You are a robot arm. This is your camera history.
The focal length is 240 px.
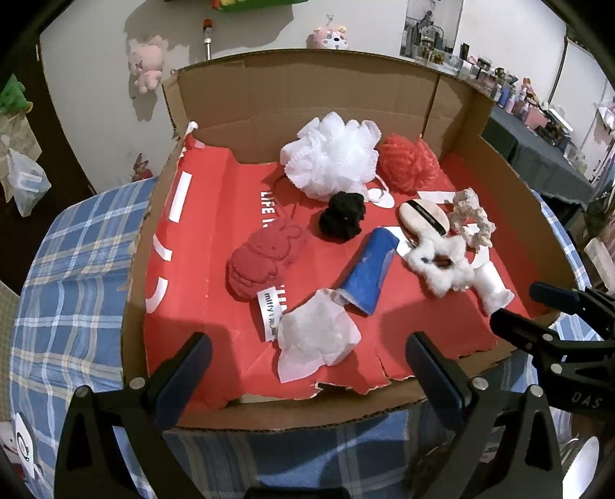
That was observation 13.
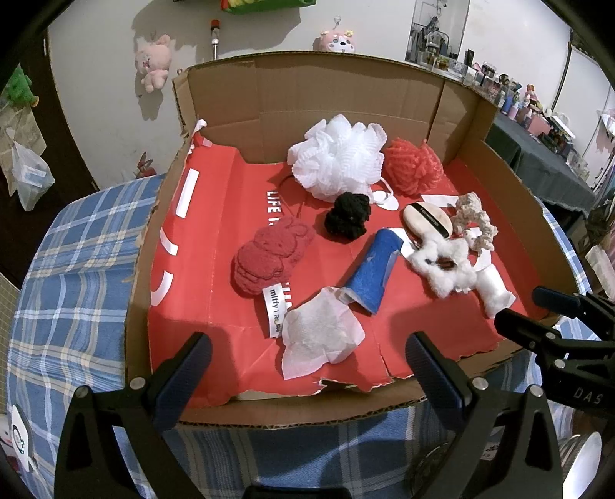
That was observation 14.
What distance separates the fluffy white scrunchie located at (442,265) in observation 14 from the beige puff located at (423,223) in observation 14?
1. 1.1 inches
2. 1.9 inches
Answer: 2. 1.9 inches
